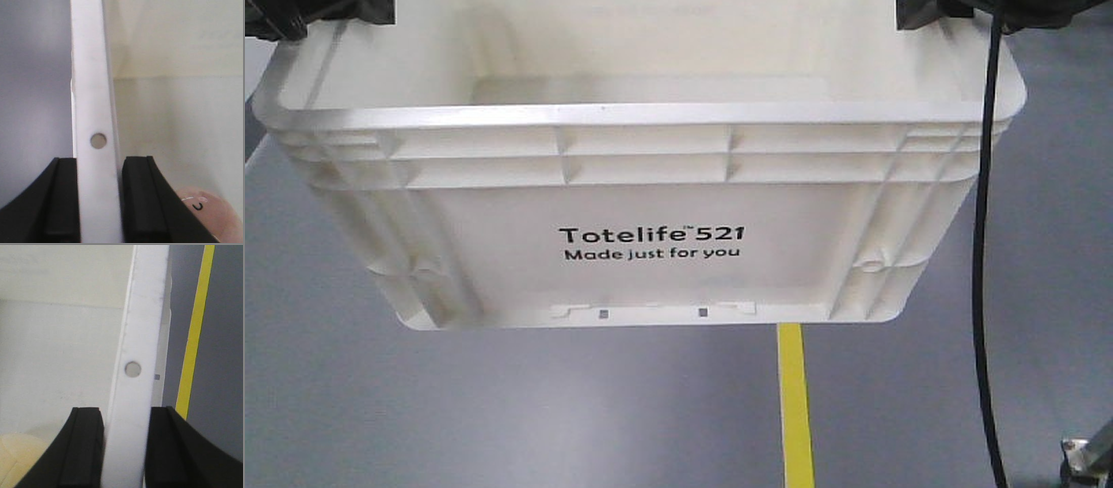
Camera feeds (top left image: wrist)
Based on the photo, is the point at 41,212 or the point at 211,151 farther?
the point at 211,151

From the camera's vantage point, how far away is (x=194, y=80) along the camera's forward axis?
1.196 ft

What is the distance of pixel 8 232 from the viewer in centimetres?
6.3

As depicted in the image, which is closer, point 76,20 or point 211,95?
point 76,20

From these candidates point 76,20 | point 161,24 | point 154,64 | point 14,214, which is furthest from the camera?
point 154,64

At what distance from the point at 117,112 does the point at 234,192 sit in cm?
17.8

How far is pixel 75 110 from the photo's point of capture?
9.9cm

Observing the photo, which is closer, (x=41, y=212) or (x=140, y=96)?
(x=41, y=212)

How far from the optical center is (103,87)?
0.102 meters

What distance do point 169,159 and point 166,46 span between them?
144 mm

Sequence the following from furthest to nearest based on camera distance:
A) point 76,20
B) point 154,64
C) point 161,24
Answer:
point 154,64 > point 161,24 > point 76,20

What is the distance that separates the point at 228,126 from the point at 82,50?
0.980ft

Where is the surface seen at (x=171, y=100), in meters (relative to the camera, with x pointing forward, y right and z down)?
(0.354, 0.069, -0.030)

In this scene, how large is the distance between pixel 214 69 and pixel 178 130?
0.098 m

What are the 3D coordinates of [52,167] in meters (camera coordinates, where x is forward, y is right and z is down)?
(0.098, -0.027, 0.018)

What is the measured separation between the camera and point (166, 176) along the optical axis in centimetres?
32.6

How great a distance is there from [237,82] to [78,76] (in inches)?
12.88

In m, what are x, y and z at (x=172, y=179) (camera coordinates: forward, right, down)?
(0.325, 0.063, 0.072)

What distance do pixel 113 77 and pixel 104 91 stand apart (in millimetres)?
262

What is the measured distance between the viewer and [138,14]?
210mm

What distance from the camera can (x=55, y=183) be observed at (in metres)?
0.091

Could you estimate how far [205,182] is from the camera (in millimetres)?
329

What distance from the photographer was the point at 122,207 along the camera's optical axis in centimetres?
9.1
